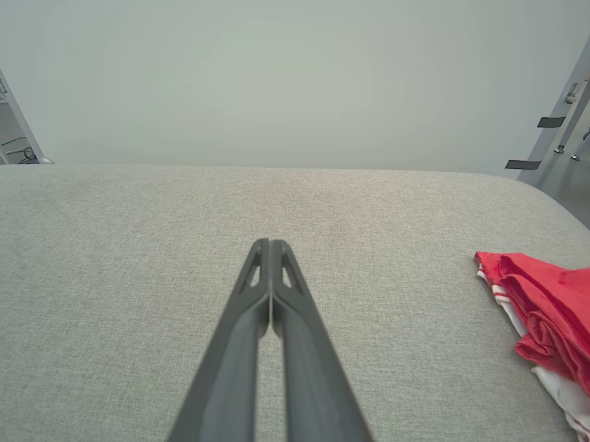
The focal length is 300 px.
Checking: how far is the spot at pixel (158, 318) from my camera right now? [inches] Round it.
10 inches
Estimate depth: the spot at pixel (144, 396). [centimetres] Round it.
20 centimetres
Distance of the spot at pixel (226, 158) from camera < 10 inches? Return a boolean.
false
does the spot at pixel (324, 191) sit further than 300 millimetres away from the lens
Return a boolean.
true
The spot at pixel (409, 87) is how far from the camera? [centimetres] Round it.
59 centimetres
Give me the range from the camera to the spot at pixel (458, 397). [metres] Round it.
0.22 metres
